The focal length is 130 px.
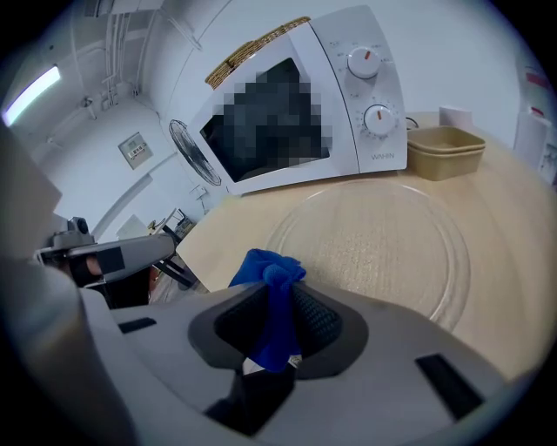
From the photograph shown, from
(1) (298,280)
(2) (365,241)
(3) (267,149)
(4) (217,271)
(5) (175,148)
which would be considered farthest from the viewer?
(5) (175,148)

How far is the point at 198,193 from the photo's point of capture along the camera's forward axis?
2.493 m

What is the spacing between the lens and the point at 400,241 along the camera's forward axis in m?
0.112

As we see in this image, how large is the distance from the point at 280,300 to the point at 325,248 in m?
0.081

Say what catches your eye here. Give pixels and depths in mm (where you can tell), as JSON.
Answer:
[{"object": "blue cloth", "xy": [271, 280], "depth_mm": 101}, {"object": "shallow beige tray", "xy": [446, 147]}]

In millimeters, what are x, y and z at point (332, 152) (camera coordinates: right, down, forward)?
(85, -112, 197)

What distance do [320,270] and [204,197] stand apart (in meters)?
3.013

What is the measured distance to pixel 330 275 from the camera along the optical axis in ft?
0.415

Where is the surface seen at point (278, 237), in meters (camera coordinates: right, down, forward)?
(-0.004, 0.027, 0.201)

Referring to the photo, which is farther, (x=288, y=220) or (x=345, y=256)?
(x=288, y=220)

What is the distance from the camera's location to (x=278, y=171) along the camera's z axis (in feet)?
0.899

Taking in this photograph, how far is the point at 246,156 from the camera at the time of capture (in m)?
0.279

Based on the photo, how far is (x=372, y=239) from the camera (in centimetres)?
13.1

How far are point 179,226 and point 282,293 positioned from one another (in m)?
2.787

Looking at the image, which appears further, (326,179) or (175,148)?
(175,148)

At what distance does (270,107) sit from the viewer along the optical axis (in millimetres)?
181

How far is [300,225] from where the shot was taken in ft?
0.656
